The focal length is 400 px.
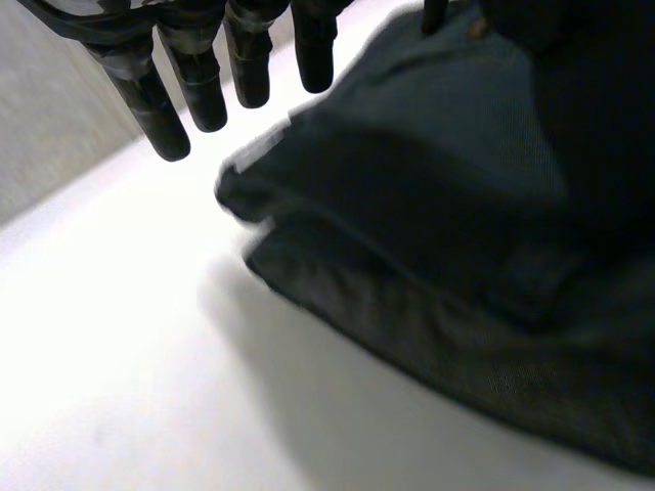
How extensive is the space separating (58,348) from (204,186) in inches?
6.15

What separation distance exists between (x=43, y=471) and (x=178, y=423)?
2.60 inches

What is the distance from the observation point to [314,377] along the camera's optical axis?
6.08 inches

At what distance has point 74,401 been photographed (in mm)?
194

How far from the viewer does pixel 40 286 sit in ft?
1.029

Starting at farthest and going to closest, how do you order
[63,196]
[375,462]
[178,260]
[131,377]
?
[63,196] → [178,260] → [131,377] → [375,462]

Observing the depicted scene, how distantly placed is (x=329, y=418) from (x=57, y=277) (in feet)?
0.908

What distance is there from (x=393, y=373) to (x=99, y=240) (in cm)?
29.1

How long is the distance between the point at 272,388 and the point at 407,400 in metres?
0.052

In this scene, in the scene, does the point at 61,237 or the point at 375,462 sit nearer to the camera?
the point at 375,462

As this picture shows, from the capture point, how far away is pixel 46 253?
371mm

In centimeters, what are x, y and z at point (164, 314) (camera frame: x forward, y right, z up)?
(21.7, -8.9, -3.6)

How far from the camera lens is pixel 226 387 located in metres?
0.164

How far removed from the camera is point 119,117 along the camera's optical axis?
589mm

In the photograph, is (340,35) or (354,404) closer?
(354,404)

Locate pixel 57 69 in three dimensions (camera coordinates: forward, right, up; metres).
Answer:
(0.531, -0.361, 0.241)

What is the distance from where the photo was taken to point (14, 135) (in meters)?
0.527

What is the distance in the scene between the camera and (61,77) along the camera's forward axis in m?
0.537

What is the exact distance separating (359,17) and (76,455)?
0.649 m

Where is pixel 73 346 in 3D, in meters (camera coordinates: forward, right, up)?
(0.230, -0.147, -0.056)

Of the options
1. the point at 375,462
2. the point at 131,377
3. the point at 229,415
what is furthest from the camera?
the point at 131,377

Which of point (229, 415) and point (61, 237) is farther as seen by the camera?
point (61, 237)

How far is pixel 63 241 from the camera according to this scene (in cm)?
37.5
